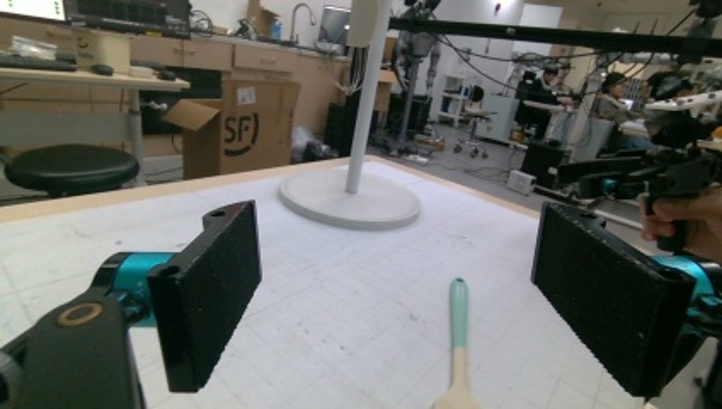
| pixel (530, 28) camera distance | 1.1 m. |
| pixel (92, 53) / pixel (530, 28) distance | 1.6 m. |
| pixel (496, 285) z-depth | 0.4 m. |
